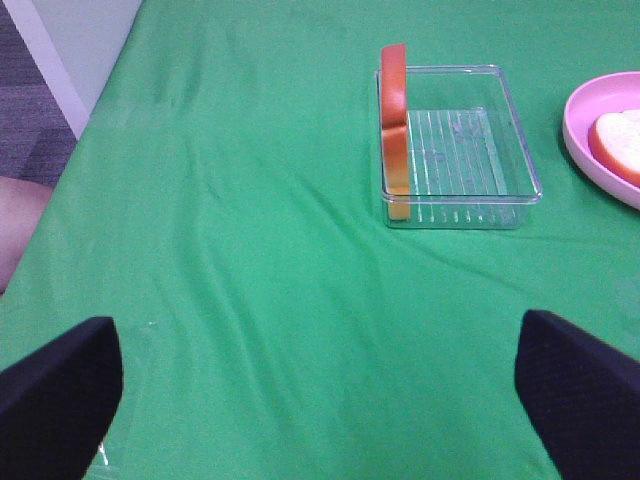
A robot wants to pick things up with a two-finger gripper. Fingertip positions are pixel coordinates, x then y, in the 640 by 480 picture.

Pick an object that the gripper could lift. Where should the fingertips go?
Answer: [[483, 154], [535, 138]]

